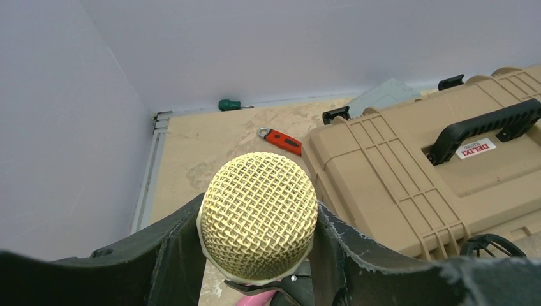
I'm wondering whether the cream microphone at column 258, row 210 is less wide than 0.02 m. True or false?
false

Depth to the cream microphone at column 258, row 210, please. I need it in m. Roughly is fine.
0.11

